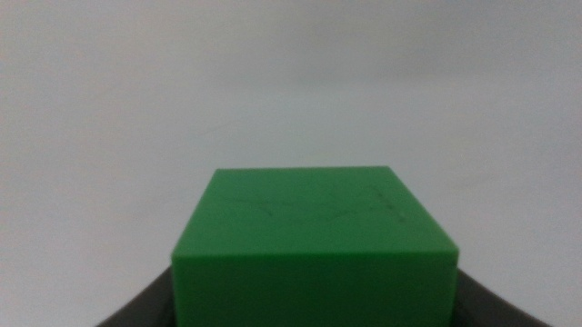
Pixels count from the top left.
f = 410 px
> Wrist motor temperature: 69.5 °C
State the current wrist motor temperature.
69.5 °C
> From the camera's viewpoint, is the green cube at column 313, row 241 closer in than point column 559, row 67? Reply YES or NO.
YES.
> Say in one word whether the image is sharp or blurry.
Blurry
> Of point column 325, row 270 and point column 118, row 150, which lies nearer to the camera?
point column 325, row 270
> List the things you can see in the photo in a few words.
green block, pale surface, dark gripper parts
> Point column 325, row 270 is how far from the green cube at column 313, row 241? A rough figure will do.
approx 8 millimeters
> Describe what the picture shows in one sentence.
A green block with faint dark marks on its top sits at the bottom of the view against a plain pale grey surface, with dark shapes on either side of it.
